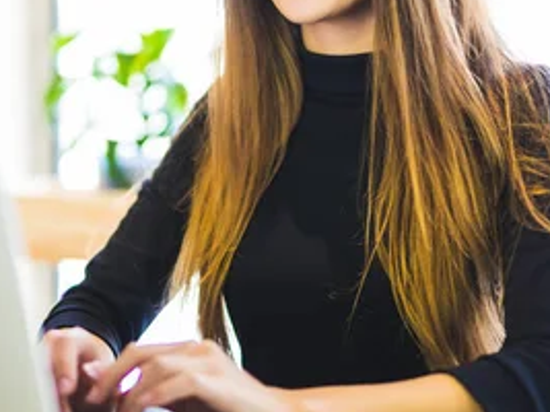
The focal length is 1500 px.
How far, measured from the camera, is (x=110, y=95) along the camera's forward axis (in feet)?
10.6

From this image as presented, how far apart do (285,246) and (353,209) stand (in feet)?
0.28

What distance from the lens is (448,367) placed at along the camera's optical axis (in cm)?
149

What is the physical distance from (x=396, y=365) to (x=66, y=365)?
0.44 meters

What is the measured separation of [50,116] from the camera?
3284 mm

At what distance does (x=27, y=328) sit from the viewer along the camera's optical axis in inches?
34.9

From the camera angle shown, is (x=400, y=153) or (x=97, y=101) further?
(x=97, y=101)

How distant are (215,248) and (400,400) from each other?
0.47 meters

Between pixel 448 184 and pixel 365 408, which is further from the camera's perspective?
pixel 448 184

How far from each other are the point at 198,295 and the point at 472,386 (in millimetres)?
513

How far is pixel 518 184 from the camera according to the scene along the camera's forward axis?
5.06 ft

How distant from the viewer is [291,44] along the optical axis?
179 cm

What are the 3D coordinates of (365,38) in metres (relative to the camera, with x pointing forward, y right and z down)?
(1.74, 0.11, -0.19)

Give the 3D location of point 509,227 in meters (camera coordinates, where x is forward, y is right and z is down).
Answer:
(1.55, 0.24, 0.02)

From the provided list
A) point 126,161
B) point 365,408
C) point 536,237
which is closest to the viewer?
point 365,408

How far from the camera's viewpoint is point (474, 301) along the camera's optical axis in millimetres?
1604

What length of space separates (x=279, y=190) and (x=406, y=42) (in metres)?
0.23

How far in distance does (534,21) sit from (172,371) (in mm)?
1754

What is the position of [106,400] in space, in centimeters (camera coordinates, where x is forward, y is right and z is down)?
(131, -15, 17)

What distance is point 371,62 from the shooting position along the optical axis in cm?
169

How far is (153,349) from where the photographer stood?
1253 mm

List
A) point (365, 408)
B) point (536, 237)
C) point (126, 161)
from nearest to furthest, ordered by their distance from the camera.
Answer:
point (365, 408) → point (536, 237) → point (126, 161)
